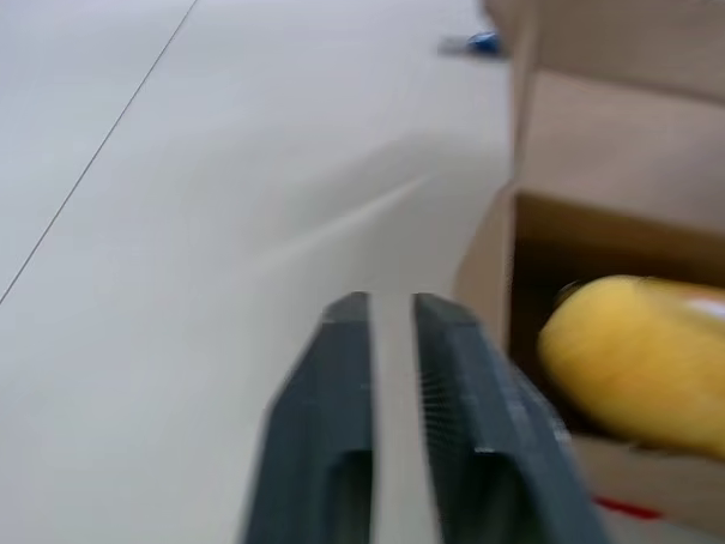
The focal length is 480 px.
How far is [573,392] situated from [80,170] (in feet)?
0.816

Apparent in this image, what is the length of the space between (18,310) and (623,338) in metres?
0.233

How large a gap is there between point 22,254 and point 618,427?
25.2 cm

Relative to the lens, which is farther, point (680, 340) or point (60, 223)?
point (60, 223)

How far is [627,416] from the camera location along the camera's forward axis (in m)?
0.132

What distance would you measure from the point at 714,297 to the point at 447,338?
0.115 m

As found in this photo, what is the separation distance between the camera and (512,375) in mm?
66

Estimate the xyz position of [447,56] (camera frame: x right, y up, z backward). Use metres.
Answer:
(0.052, 0.133, -0.291)

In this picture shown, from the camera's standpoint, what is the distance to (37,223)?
22.5 centimetres

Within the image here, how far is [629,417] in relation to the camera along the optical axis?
0.132 m

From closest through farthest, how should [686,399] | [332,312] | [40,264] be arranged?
[332,312], [686,399], [40,264]

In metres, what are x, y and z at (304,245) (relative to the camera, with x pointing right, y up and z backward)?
(-0.027, 0.012, -0.219)

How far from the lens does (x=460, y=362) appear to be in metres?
0.067

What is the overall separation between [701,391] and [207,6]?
0.345 metres

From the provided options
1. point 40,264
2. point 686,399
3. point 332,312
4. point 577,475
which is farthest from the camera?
point 40,264

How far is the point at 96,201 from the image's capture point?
0.232m

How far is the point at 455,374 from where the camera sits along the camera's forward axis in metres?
0.066

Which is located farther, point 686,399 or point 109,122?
point 109,122

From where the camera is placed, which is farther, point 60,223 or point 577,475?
point 60,223

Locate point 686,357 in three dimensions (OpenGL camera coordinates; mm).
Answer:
(86, -23, -124)

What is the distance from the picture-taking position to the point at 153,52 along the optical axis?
29.0cm

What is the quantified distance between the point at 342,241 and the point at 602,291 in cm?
11.5

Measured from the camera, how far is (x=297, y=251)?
0.713 ft
